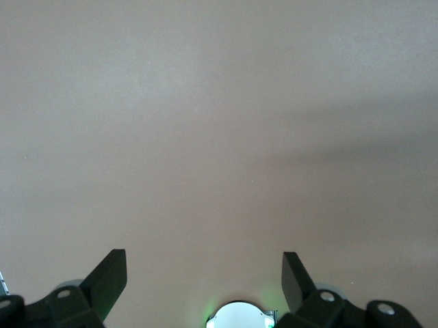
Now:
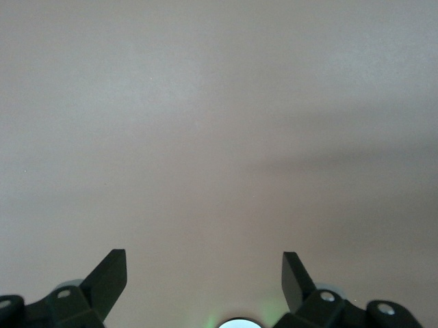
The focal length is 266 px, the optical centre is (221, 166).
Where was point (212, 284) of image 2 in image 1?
[212, 268]
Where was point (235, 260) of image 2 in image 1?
[234, 245]
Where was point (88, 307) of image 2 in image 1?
on the gripper
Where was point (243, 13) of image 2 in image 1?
out of view
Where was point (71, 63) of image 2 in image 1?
[69, 48]
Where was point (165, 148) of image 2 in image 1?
[164, 133]
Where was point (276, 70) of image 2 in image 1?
[275, 54]
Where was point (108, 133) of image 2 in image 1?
[107, 119]
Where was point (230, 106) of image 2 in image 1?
[228, 91]
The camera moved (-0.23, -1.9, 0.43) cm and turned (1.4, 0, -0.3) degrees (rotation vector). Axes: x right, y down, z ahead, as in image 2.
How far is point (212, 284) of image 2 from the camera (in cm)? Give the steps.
Same point in image 1: (212, 268)
Lens distortion: small
With the camera's turn undone = (212, 268) rotated by (-1.4, 0, 0.3) degrees = (211, 275)
Shift in y = 275 − 284 = -9 px, too small to triangulate
Depth ≈ 67.1 cm
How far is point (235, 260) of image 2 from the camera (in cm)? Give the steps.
Same point in image 1: (234, 245)
Lens distortion: small
With the camera's turn undone = (234, 245) rotated by (-1.4, 0, 0.3) degrees = (234, 252)
Shift in y = 252 − 260 = -8 px, too small to triangulate
Depth ≈ 65.2 cm
